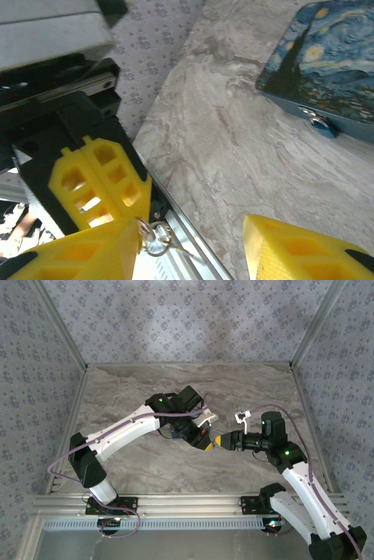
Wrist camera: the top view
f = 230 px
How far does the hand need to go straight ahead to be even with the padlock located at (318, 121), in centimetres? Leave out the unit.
18.1
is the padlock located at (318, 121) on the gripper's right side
yes
